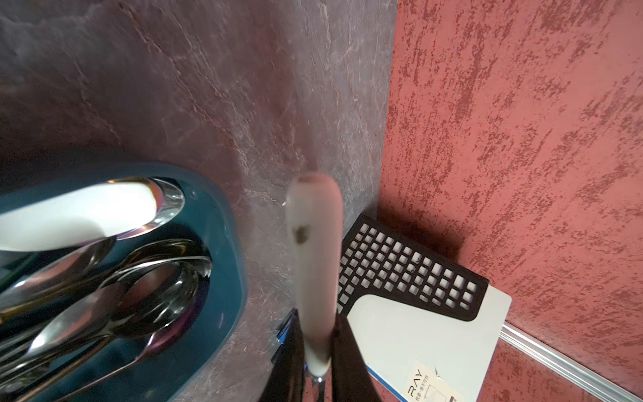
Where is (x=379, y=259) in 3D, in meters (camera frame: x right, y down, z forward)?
(0.130, 0.120, 0.484)

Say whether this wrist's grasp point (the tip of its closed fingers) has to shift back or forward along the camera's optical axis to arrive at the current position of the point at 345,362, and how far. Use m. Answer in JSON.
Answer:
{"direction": "back", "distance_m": 0.027}

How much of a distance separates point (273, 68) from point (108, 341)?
22.7cm

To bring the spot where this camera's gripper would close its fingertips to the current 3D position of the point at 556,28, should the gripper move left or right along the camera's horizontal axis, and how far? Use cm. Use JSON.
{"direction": "right", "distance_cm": 26.5}

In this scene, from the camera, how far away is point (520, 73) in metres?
0.291

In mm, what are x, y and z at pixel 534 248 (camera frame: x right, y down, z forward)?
(405, 86, 423)

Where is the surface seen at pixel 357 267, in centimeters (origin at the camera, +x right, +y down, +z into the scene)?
(8.1, 13.5, 48.1)

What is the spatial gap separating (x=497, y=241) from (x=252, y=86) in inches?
21.04

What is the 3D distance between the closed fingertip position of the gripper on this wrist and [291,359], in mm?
27

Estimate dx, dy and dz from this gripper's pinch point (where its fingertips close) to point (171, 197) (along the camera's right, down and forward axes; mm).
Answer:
(-95, -52, 51)

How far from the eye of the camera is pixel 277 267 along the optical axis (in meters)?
0.337

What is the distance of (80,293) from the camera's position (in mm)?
135

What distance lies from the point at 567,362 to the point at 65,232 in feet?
2.973

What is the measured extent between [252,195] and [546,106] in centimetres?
38.8

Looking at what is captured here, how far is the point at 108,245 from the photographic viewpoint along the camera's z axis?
0.134 m

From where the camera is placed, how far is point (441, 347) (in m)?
0.389

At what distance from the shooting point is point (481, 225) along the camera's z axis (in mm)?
469

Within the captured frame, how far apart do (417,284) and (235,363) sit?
0.345 meters

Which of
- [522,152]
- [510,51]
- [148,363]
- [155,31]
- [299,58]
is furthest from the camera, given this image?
[522,152]

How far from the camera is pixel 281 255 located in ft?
1.087

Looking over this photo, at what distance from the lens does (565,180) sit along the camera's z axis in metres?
0.329

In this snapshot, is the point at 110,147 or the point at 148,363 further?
the point at 148,363

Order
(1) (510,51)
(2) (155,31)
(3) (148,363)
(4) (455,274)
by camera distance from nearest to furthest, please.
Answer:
1. (2) (155,31)
2. (3) (148,363)
3. (1) (510,51)
4. (4) (455,274)

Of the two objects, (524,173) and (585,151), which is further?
(524,173)

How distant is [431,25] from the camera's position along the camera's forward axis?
319 millimetres

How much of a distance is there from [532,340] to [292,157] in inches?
29.50

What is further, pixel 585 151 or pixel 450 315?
pixel 450 315
